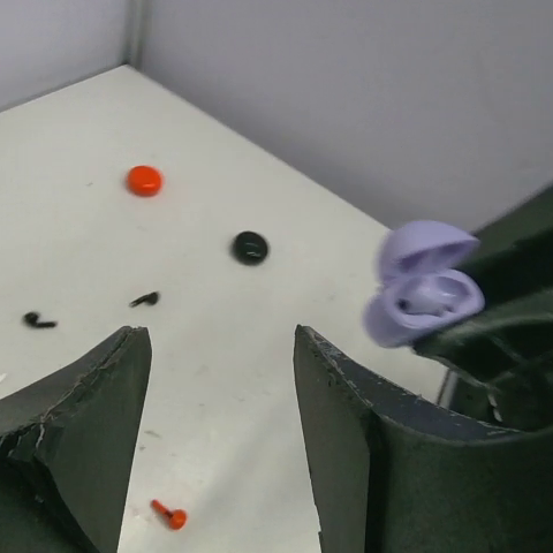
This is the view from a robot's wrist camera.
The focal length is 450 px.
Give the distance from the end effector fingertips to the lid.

0.082 meters

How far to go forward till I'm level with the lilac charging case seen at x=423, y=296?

0.021 meters

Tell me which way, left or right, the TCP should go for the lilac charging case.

Right

